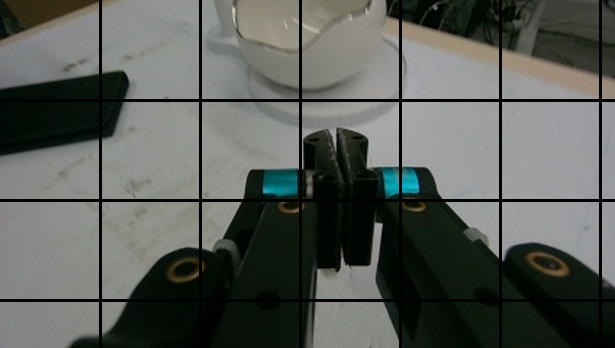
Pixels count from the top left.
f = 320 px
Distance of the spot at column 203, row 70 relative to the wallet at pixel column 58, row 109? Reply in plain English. Looks like 14.8 centimetres.
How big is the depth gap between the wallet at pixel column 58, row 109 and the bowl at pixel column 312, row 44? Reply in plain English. That's about 7.0 centimetres.
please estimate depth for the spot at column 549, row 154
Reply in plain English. It's about 24.7 centimetres away.
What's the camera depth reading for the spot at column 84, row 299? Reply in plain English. I'd say 20.0 centimetres.
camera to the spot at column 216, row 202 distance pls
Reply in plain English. Around 24.1 centimetres.
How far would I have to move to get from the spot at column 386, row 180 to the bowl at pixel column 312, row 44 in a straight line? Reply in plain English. Straight line: 17.6 centimetres.
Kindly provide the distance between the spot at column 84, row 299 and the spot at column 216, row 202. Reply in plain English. Around 10.3 centimetres, point to point.
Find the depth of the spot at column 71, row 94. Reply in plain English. Its depth is about 32.0 centimetres.
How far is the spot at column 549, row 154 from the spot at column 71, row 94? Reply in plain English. Looks like 44.2 centimetres.
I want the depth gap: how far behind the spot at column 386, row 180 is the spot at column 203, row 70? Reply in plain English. 27.3 centimetres.
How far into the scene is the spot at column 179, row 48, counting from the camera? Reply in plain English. 40.2 centimetres, roughly.
